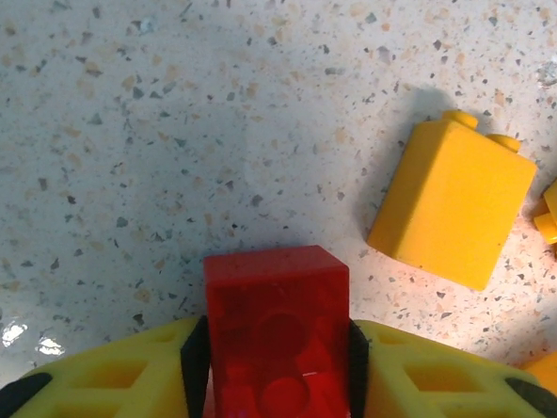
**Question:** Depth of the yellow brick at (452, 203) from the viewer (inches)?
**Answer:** About 3.8 inches

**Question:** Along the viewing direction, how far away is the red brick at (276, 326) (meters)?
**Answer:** About 0.083 meters

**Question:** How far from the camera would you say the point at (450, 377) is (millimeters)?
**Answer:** About 68 millimeters

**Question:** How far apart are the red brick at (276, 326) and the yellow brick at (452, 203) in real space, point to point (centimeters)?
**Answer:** About 5.5 centimeters

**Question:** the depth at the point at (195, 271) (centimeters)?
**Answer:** About 9.8 centimeters

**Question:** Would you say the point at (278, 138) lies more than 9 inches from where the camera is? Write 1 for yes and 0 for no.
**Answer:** 0

